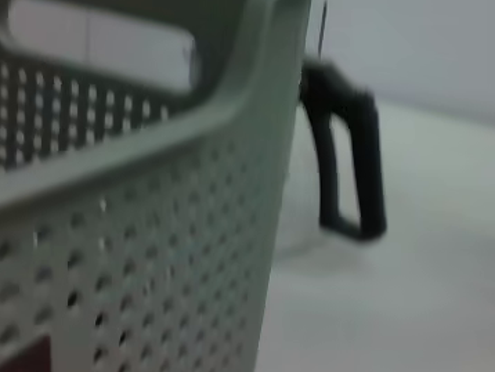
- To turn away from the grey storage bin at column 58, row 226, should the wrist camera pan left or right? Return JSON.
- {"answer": "right"}
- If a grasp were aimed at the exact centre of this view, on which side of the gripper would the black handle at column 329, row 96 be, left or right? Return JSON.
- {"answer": "right"}
